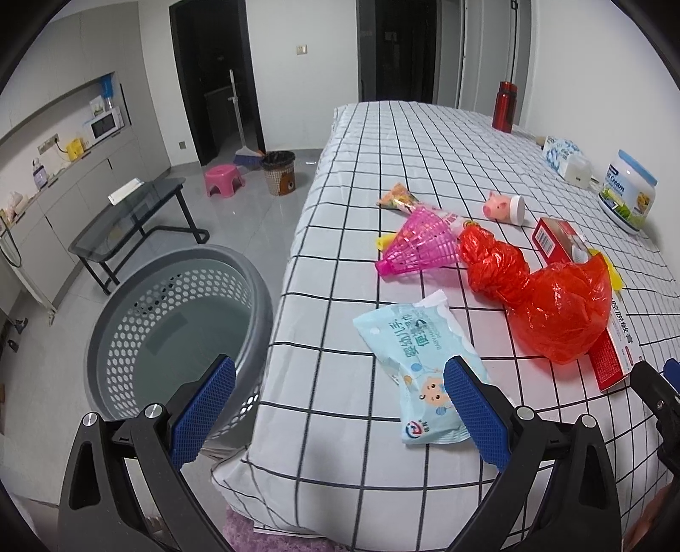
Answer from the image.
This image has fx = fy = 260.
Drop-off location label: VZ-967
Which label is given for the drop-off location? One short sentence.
The drop-off location label is VZ-967.
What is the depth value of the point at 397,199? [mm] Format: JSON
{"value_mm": 285}
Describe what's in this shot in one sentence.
Two gripper jaws with blue pads reach over a bed-like surface covered in a white checked cloth, with assorted household items on it and a grey basket to the left.
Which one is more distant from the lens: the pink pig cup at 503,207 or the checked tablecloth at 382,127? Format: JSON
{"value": "checked tablecloth"}
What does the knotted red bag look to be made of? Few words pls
Thin, shiny plastic
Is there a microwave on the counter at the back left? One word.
Yes
